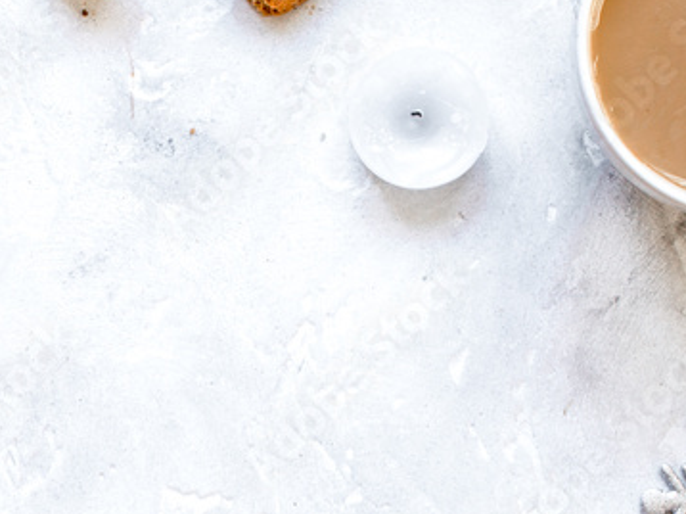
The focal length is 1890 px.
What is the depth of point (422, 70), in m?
0.517
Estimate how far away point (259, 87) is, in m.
0.523
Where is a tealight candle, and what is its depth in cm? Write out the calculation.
Pixel: (418, 117)
Endpoints: (382, 58), (453, 179)
Size in pixels = √((453 − 382)² + (179 − 58)²) = 140 px
Actual size ≈ 3.8 cm
Distance = focal length × actual size ÷ size in pixels = 1890 × 3.8 ÷ 140 = 51.3 cm
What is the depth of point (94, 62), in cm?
52.3
